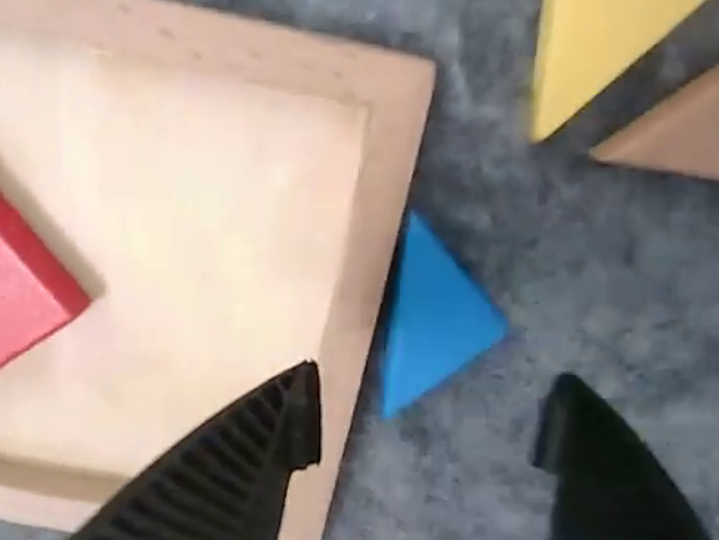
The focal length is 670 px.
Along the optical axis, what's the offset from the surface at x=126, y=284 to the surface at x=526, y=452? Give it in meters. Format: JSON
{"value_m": 0.023}

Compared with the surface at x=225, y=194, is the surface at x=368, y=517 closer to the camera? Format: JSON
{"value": false}

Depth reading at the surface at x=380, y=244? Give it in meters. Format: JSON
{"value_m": 0.137}

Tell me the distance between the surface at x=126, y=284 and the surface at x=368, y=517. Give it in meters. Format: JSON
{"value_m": 0.089}

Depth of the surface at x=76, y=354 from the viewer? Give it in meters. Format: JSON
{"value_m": 0.157}

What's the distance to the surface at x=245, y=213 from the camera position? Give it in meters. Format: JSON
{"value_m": 0.142}

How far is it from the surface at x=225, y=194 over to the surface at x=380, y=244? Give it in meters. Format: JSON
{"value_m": 0.034}

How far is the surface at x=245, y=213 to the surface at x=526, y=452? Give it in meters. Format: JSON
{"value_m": 0.094}

